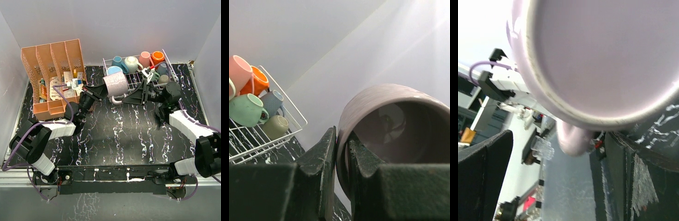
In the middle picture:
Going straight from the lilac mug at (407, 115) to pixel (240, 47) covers 0.554 m.
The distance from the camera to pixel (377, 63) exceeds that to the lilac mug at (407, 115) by 0.571 m.
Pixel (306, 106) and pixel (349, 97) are 0.206 m apart.
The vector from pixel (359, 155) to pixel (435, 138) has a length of 0.101 m.
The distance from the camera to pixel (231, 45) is 0.525 m.
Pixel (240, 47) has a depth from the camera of 0.548 m.
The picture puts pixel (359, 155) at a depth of 0.091 m.
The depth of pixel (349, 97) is 0.774 m.
